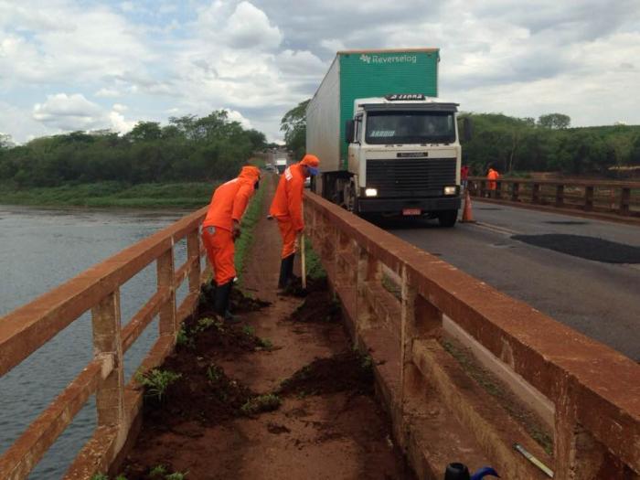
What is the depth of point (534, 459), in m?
2.204
